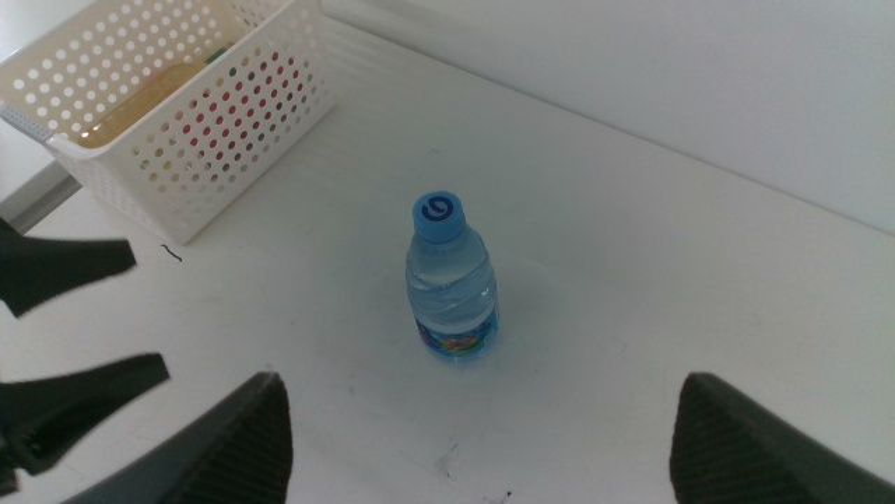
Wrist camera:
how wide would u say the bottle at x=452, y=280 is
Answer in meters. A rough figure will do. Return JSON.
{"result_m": 0.06}
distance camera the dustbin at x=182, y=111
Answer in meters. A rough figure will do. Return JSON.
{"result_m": 0.51}
